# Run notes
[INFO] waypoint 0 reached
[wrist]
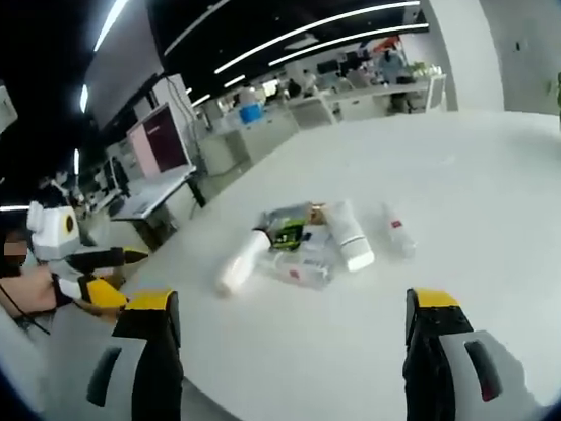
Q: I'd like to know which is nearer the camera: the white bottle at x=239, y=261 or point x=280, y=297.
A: point x=280, y=297
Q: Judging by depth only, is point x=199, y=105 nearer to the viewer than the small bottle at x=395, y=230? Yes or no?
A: No.
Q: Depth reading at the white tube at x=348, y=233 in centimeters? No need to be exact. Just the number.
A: 31
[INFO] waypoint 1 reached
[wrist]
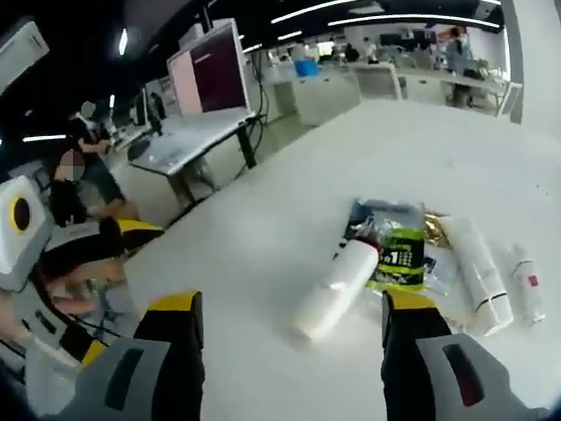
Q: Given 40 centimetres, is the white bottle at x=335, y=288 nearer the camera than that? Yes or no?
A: Yes.
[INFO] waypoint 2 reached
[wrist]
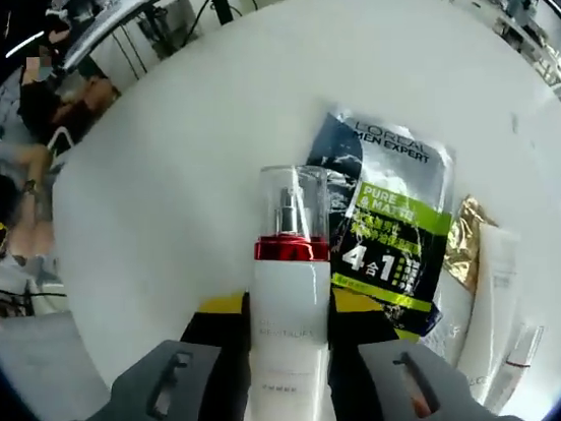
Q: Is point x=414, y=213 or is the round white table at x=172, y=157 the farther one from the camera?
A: round white table at x=172, y=157
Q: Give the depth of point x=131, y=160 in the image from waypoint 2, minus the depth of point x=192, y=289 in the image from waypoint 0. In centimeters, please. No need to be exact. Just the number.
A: -18
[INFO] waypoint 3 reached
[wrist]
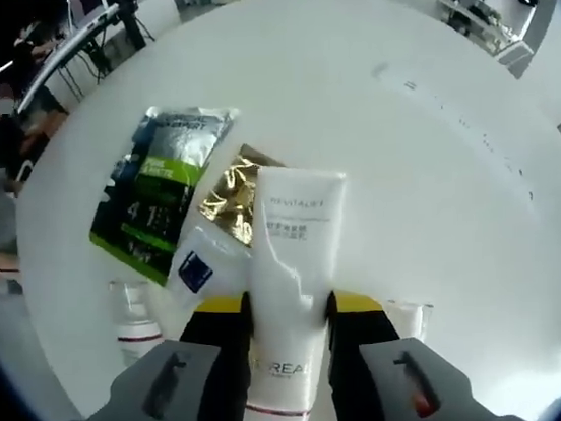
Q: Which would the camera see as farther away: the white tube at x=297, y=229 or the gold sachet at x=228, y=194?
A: gold sachet
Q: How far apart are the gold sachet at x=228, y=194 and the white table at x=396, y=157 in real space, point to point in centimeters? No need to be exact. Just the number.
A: 14
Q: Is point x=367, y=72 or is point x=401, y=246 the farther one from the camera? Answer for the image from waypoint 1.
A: point x=367, y=72
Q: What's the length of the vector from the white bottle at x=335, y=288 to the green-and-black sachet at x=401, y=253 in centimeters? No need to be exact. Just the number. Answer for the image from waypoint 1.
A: 11
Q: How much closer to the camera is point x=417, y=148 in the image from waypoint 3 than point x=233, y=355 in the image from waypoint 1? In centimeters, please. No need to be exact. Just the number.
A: 3
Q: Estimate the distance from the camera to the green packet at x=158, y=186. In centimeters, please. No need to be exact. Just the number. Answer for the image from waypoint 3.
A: 16
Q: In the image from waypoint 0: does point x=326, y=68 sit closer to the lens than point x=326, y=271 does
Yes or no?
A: No.
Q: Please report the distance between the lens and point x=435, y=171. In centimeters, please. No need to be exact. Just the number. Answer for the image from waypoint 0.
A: 39
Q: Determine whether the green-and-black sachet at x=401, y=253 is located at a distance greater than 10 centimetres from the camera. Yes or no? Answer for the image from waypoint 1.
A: Yes.
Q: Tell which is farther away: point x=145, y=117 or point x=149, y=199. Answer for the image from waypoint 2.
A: point x=145, y=117
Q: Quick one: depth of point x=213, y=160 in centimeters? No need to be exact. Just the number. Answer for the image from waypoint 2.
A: 17
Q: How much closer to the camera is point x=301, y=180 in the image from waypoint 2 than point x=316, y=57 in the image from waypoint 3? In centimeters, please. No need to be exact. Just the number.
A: 12
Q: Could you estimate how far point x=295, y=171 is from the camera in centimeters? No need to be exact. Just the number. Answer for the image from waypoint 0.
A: 69
